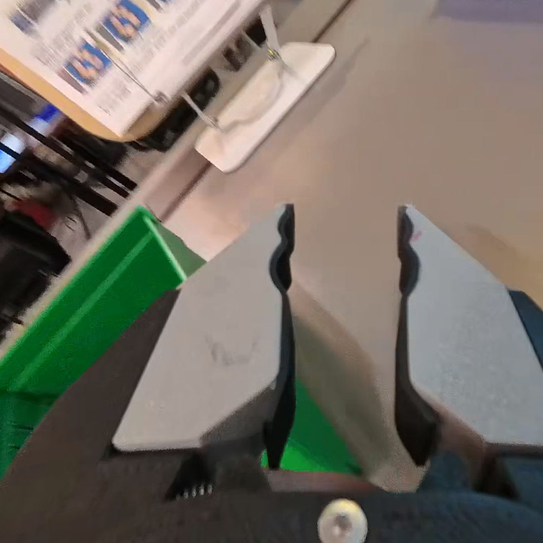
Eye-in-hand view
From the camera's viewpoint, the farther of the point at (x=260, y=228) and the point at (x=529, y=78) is the point at (x=529, y=78).
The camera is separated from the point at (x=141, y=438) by 70 mm.
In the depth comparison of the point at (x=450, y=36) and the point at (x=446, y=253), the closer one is the point at (x=446, y=253).
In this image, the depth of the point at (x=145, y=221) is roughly 398 mm.
